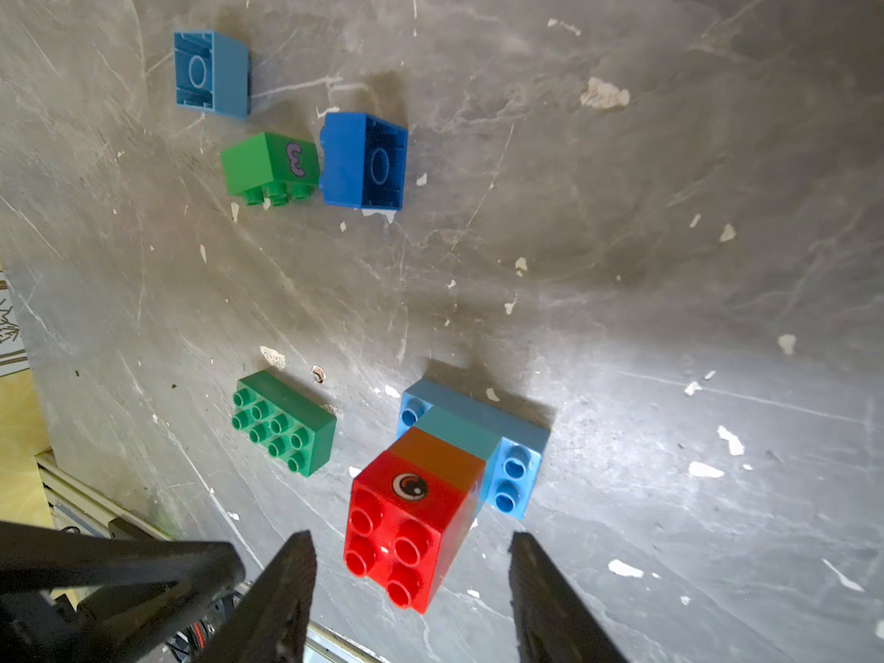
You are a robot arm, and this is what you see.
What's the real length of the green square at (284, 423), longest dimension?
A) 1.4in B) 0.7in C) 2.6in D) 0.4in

C

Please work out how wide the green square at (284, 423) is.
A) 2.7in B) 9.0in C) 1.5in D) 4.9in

C

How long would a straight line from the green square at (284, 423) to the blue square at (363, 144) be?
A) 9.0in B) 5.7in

B

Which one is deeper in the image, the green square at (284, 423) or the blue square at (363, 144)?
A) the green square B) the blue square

A

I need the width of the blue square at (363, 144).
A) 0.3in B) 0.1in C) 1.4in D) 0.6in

C

